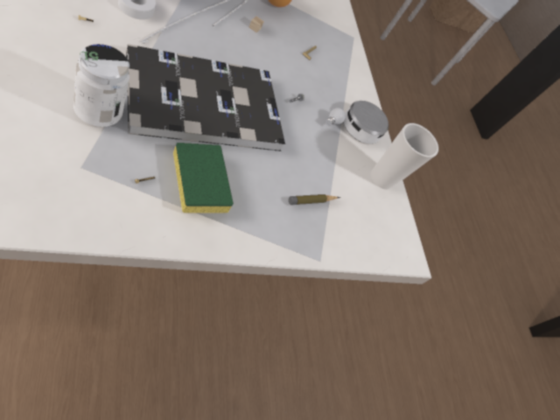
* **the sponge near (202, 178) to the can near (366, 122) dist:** 35.9 cm
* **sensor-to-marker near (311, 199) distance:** 74.7 cm
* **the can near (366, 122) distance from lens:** 87.1 cm
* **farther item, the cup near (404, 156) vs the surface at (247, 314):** the surface at (247, 314)
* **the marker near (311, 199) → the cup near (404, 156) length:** 17.2 cm
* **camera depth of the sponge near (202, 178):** 66.9 cm
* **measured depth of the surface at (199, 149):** 69.4 cm
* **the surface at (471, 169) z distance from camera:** 229.7 cm
